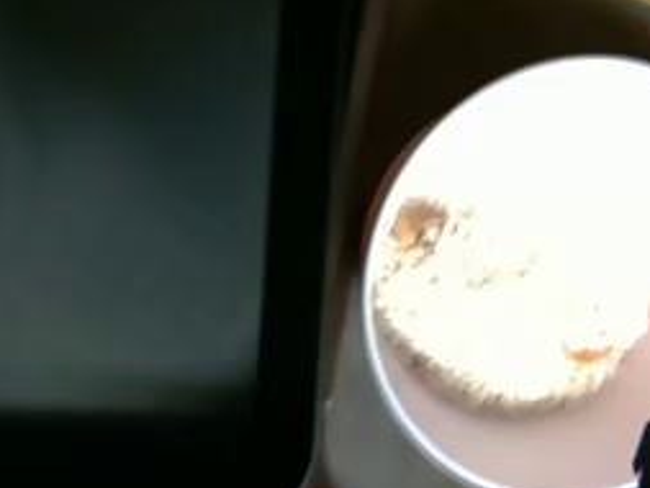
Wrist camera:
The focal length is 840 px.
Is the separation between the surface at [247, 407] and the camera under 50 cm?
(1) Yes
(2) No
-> 1
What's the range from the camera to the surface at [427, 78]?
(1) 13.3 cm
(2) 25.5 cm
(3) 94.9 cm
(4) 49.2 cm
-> 2
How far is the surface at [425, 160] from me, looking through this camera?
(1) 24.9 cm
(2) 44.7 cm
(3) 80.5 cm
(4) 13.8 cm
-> 1
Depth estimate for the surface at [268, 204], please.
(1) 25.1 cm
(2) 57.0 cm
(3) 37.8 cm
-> 1
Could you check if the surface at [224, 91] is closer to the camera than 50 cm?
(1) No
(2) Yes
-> 2
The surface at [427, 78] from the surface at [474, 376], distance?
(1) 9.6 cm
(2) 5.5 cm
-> 1
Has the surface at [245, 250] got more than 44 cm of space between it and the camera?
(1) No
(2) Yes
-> 1
